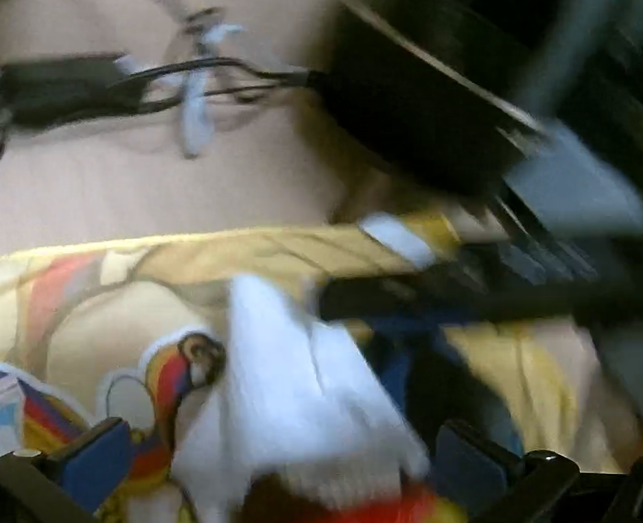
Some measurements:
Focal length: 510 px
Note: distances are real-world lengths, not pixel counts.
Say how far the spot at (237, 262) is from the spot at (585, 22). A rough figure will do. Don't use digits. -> Three hundred five millimetres
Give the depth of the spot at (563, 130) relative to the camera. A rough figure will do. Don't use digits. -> Five hundred nine millimetres
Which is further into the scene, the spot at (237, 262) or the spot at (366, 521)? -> The spot at (237, 262)
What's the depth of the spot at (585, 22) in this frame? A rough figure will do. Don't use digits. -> Three hundred seventeen millimetres
